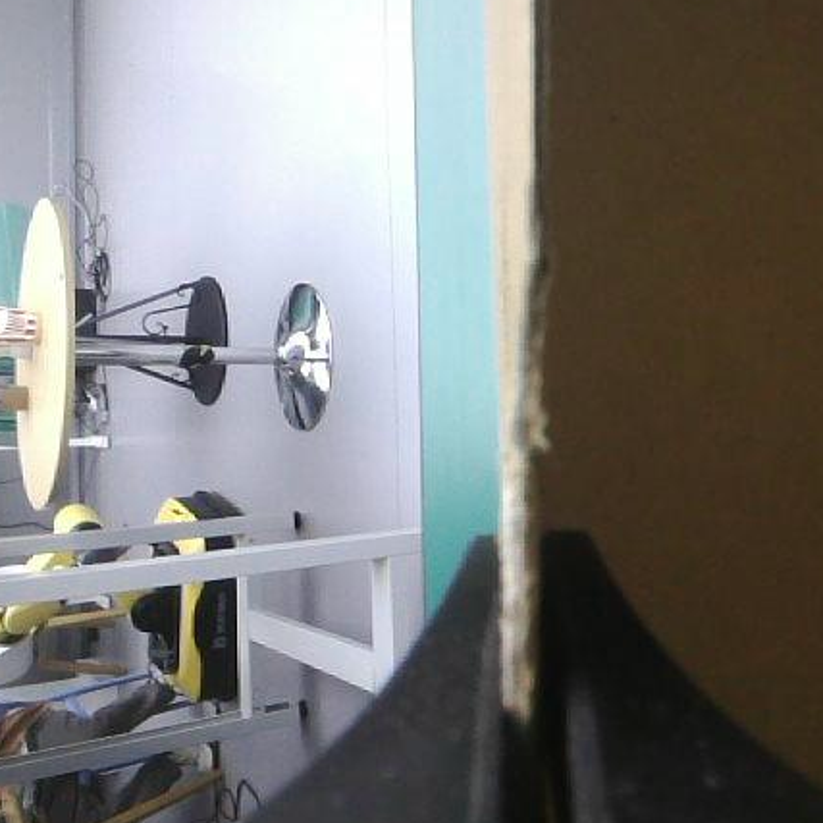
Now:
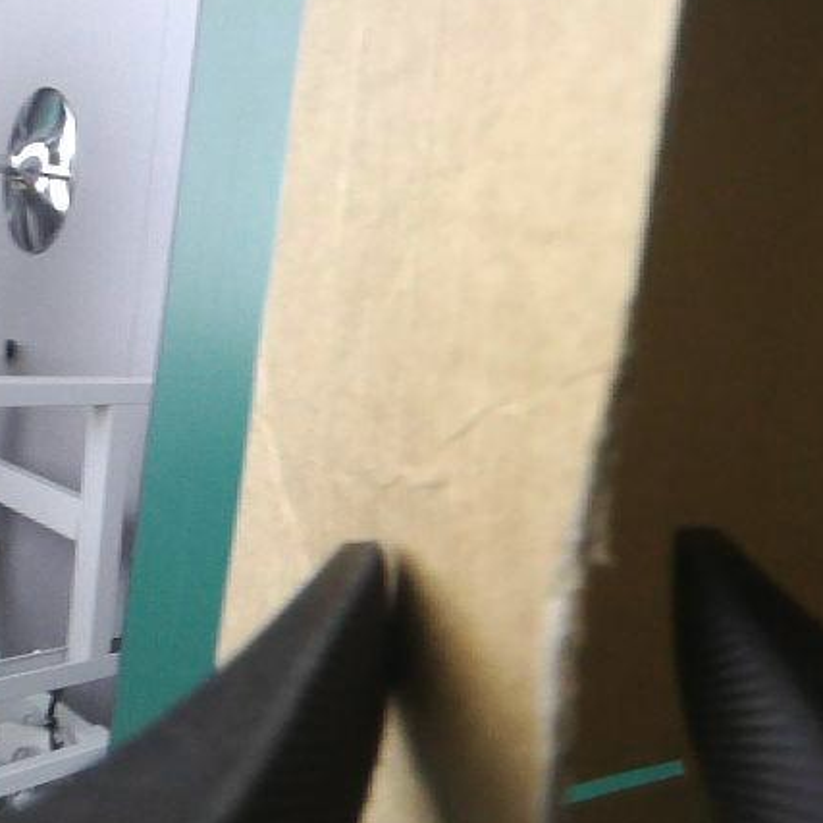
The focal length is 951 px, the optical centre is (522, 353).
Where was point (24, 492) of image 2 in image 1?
[324, 650]
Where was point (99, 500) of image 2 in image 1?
[388, 649]
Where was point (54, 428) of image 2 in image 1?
[343, 589]
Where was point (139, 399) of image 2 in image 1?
[412, 549]
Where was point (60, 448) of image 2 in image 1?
[350, 606]
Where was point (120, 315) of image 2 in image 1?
[385, 472]
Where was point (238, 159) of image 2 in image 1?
[465, 276]
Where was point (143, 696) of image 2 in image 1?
hidden
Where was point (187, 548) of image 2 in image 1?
hidden
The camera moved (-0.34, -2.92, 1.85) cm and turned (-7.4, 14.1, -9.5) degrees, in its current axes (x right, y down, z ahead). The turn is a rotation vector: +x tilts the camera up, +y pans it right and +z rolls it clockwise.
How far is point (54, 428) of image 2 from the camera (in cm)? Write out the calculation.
Same point in image 1: (343, 589)
Lens distortion: small
Without the rotation = (343, 589) rotated by (7.4, -14.1, 9.5) degrees = (61, 422)
Parallax in x = 61 - 54 = 7 px, too small to triangulate
Depth ≈ 366.0 cm
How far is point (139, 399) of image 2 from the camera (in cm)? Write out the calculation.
Same point in image 1: (412, 549)
Lens distortion: small
Without the rotation = (412, 549) rotated by (7.4, -14.1, 9.5) degrees = (145, 390)
Parallax in y = 390 - 399 = -9 px, too small to triangulate
Depth ≈ 337.5 cm
